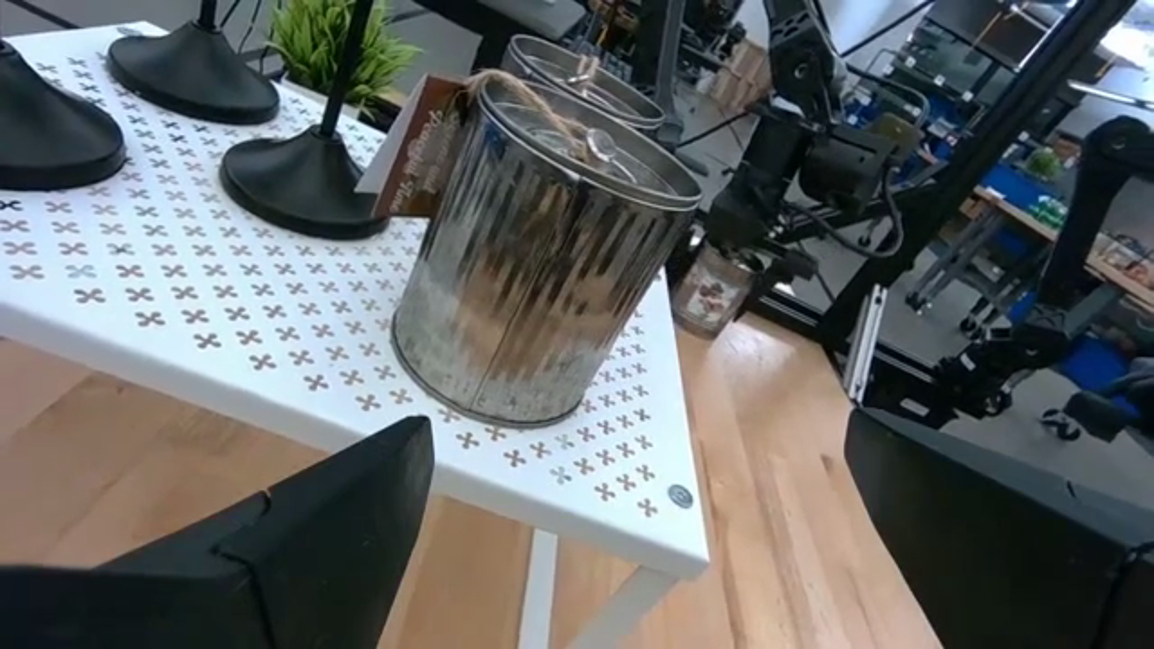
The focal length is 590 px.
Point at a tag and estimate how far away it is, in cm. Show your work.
Pixel: (406, 173)
Edge pixels: (385, 217), (461, 85)
Size in the image = sqrt((461 - 385)**2 + (217 - 85)**2) = 152 px
Physical size ~ 4.9 cm
Depth = focal length * physical size / size in the image = 590 * 4.9 / 152 = 19.0 cm
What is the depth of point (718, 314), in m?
0.633
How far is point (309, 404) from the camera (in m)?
0.167
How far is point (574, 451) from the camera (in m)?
0.202
